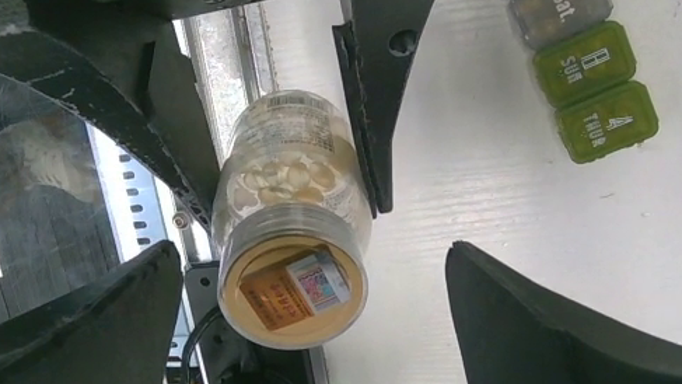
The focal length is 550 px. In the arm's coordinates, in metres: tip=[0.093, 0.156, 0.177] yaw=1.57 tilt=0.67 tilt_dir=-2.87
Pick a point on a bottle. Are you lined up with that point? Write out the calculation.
Bottle: at (290, 217)
Going straight down, the gripper lands at: (314, 250)
Error right in the picture ≈ -0.004 m
Error up in the picture ≈ 0.012 m
Picture right, in the arm's axes = (cos(yaw), sin(yaw)) = (cos(1.57), sin(1.57)) = (0.001, 1.000)
Picture up, in the arm's axes = (-sin(yaw), cos(yaw)) = (-1.000, 0.001)
Move = error right × picture right + error up × picture up = -0.004 × (0.001, 1.000) + 0.012 × (-1.000, 0.001) = (-0.012, -0.004) m
Goal = tip + move = (0.093, 0.156) + (-0.012, -0.004) = (0.081, 0.152) m
Length of the move = √((-0.012)² + (-0.004)²) = 0.013 m
Lined up (within 0.02 m)? 0.013 < 0.02, so yes
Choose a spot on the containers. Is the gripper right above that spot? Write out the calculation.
Containers: at (570, 21)
Going straight down, the gripper lands at: (314, 250)
Error right in the picture ≈ 0.088 m
Error up in the picture ≈ 0.066 m
Picture right, in the arm's axes = (cos(yaw), sin(yaw)) = (cos(1.57), sin(1.57)) = (0.001, 1.000)
Picture up, in the arm's axes = (-sin(yaw), cos(yaw)) = (-1.000, 0.001)
Move = error right × picture right + error up × picture up = 0.088 × (0.001, 1.000) + 0.066 × (-1.000, 0.001) = (-0.066, 0.088) m
Goal = tip + move = (0.093, 0.156) + (-0.066, 0.088) = (0.027, 0.244) m
Length of the move = √((-0.066)² + 0.088²) = 0.110 m
Lined up (within 0.02 m)? 0.110 ≥ 0.02, so no
